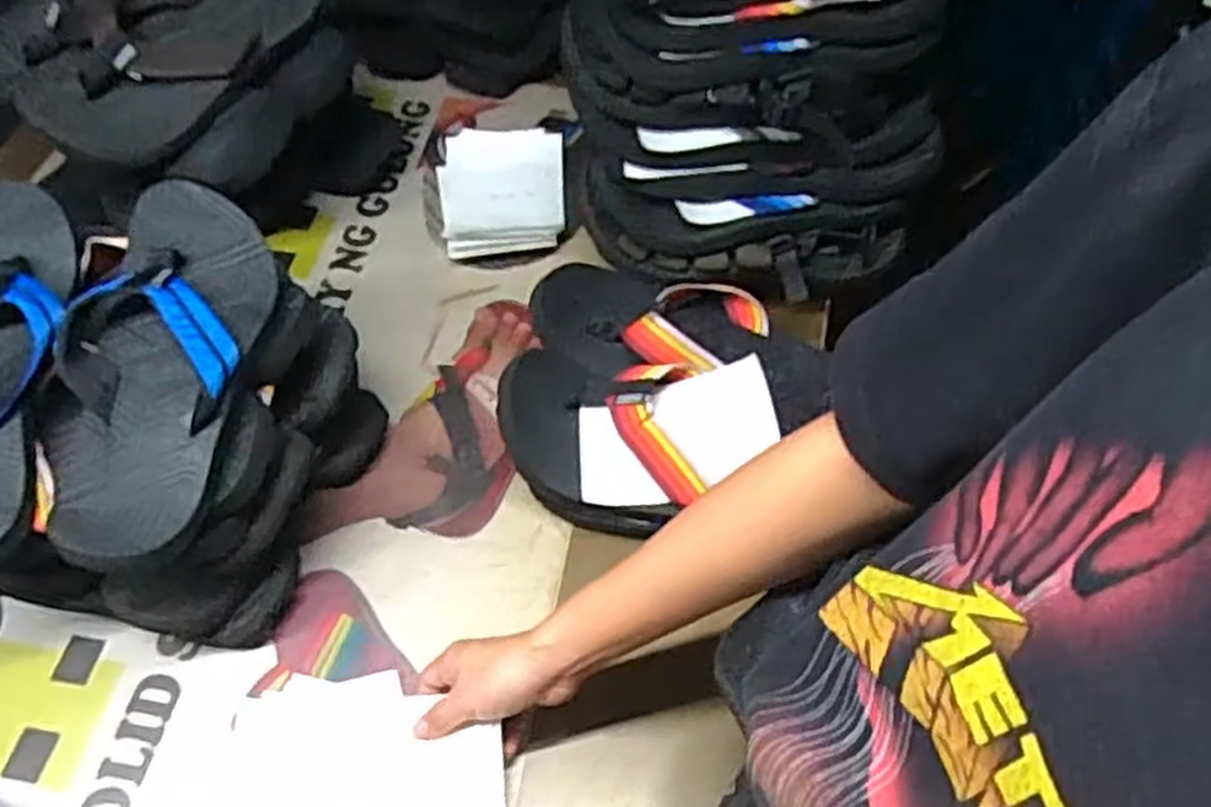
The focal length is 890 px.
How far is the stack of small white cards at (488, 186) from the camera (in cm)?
88.1
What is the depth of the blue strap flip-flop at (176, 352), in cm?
55.4
